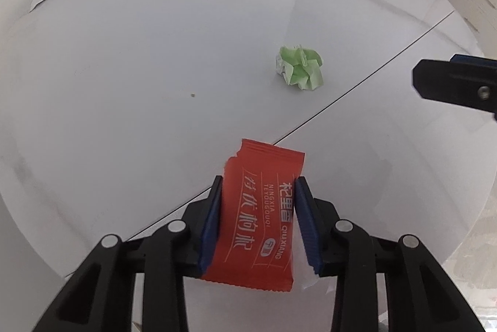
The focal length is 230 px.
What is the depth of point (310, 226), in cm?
8.0
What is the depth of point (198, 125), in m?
0.185
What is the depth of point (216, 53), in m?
0.221
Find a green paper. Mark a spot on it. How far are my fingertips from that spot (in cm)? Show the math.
Where the fingertips would meet: at (258, 191), depth ≈ 13.1 cm
Green paper: at (298, 64), depth ≈ 18.9 cm
Forward = object depth − fingertip depth = 18.9 − 13.1 = 5.8 cm
Right of the fingertips ≈ 3.5 cm
Down from the fingertips ≈ -9.3 cm
Total distance = √(forward² + right² + down²) = √(5.8² + 3.5² + (-9.3)²) = 11.5 cm
